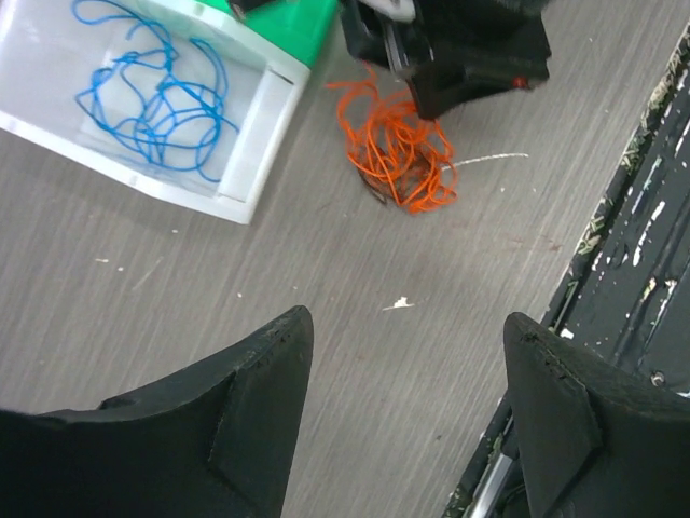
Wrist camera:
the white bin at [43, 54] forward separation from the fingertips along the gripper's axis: 23 centimeters
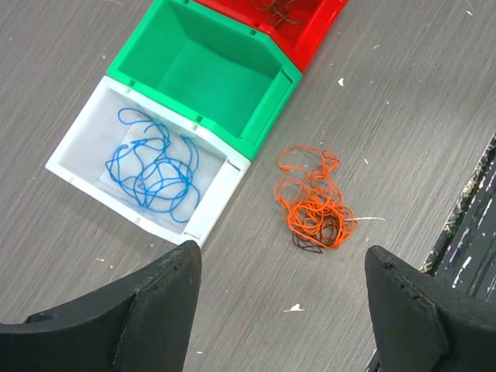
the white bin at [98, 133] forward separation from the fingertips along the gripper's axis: 25 centimeters
